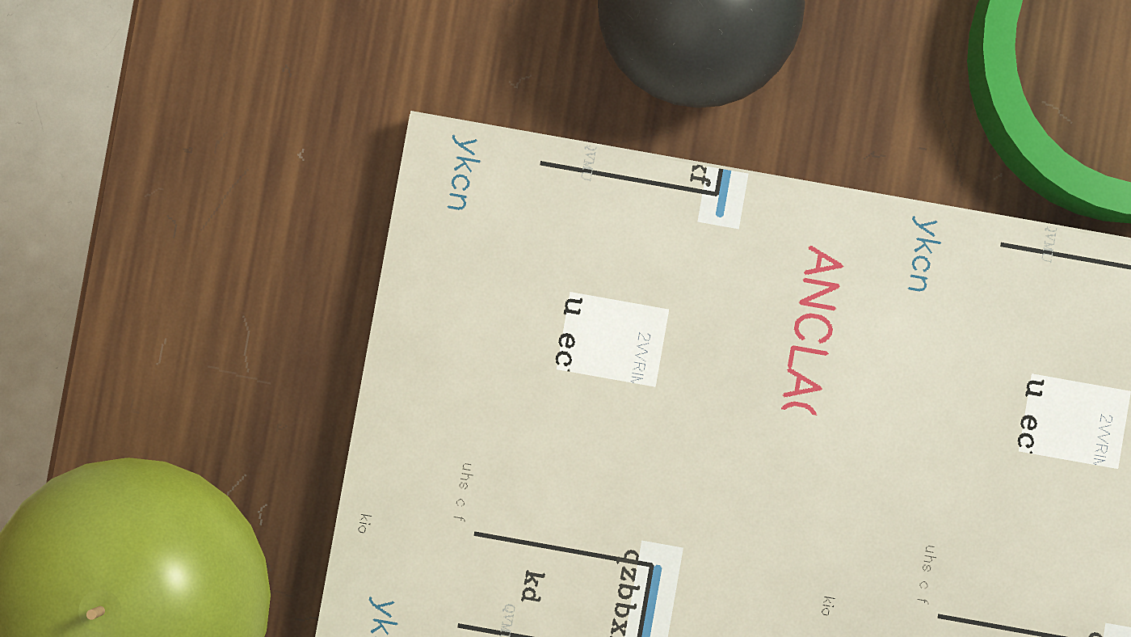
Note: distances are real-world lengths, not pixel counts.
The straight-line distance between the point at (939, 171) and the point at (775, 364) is 7.6 cm.
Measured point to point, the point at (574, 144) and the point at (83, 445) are 16.4 cm apart.
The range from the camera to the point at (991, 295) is 61.1 cm.
